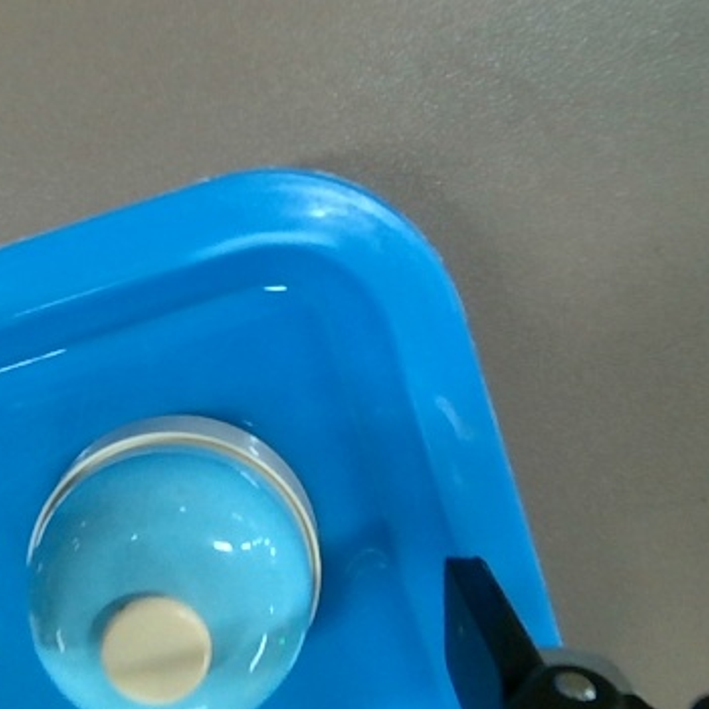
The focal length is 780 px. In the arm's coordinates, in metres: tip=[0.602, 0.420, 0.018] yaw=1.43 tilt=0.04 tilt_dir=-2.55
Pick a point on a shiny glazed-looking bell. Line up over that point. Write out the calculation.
Shiny glazed-looking bell: pixel (172, 572)
Where the gripper would land: (213, 574)
Gap right in the picture ≈ -0.005 m
Gap up in the picture ≈ 0.009 m
Picture right, in the arm's axes = (cos(yaw), sin(yaw)) = (cos(1.43), sin(1.43)) = (0.140, 0.990)
Picture up, in the arm's axes = (-sin(yaw), cos(yaw)) = (-0.990, 0.140)
Move = gap right · picture right + gap up · picture up = -0.005 · (0.140, 0.990) + 0.009 · (-0.990, 0.140) = (-0.010, -0.004) m
Goal = tip + move = (0.602, 0.420) + (-0.010, -0.004) = (0.592, 0.416) m
Distance to move = √((-0.010)² + (-0.004)²) = 0.011 m
Lined up before the move (within 0.02 m)? 0.011 < 0.02, so yes
